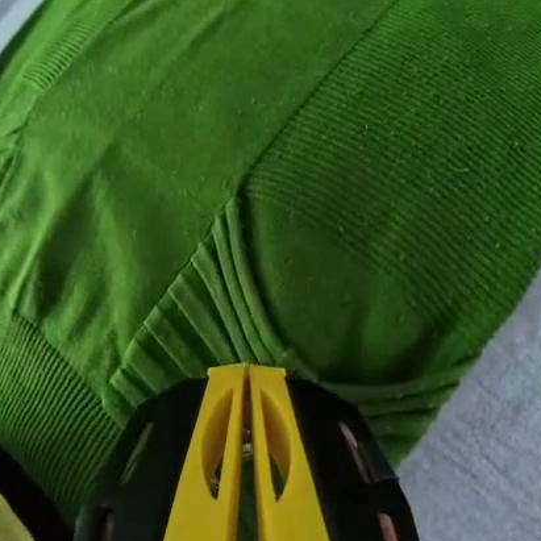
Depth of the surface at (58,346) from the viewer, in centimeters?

21.2 centimeters.

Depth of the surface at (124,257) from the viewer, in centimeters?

20.9 centimeters.

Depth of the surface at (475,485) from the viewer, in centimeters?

14.6 centimeters.

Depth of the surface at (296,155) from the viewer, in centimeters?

19.6 centimeters.

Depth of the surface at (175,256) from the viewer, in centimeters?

20.0 centimeters.

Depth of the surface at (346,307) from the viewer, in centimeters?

17.3 centimeters.

